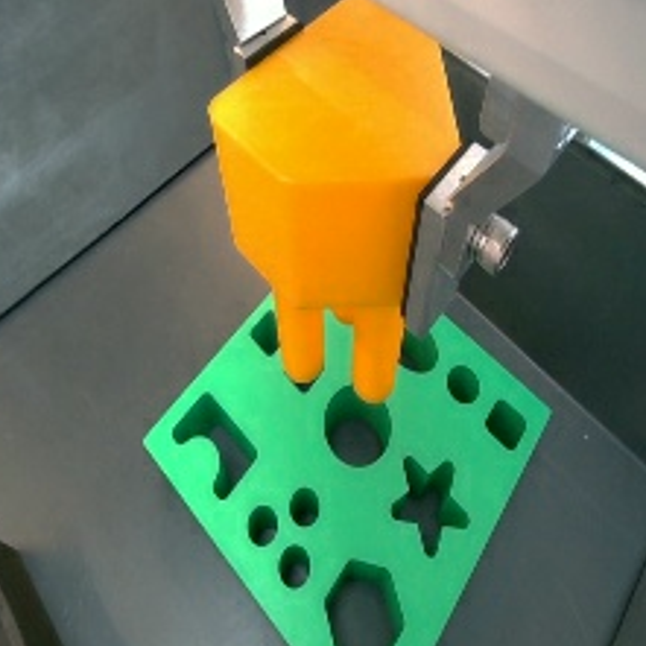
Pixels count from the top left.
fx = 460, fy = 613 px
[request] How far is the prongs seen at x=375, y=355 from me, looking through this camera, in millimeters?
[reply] 181 millimetres
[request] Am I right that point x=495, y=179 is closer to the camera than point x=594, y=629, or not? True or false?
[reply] True
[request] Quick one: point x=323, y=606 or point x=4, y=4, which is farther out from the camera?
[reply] Point x=4, y=4
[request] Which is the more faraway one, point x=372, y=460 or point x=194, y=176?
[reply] Point x=194, y=176
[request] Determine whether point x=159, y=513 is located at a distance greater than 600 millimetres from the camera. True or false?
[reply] False
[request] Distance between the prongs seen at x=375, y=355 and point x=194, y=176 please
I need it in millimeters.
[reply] 415 millimetres
